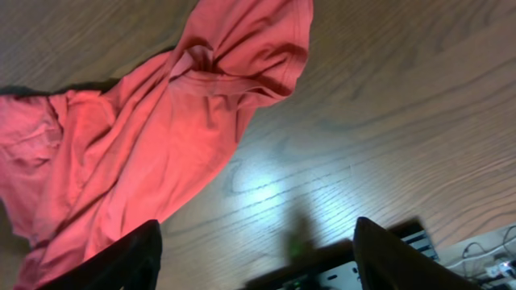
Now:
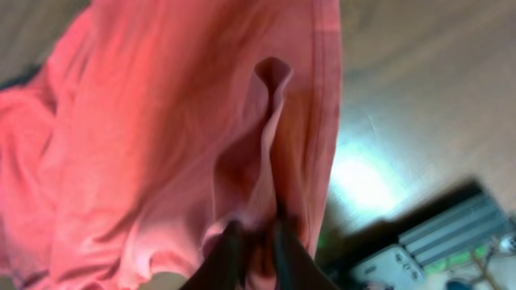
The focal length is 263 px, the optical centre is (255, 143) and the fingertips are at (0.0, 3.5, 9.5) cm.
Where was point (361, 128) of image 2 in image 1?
[341, 166]
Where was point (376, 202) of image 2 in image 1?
[344, 225]
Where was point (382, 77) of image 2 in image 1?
[361, 133]
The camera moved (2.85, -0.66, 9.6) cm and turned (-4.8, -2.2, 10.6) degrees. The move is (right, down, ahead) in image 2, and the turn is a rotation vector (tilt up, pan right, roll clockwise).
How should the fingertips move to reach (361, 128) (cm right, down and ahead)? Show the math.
In image 1: (341, 166)
Lens distortion: small
With the camera's turn undone = (341, 166) rotated by (4.8, 2.2, -10.6) degrees = (353, 127)
Shift in x = 353 − 361 = -8 px, too small to triangulate
Depth ≈ 27.1 cm
Right of the camera = (x − centre x) × depth ÷ focal length = (361 − 255) × 27.1 ÷ 263 = 10.9 cm
Down from the camera = (y − centre y) × depth ÷ focal length = (128 − 143) × 27.1 ÷ 263 = -1.5 cm
From the fingertips = (right, down, depth) − fingertips = (10.9, -1.5, 27.1) − (0.0, 3.5, 9.5) = (10.9, -5.0, 17.6) cm
Between the fingers? no
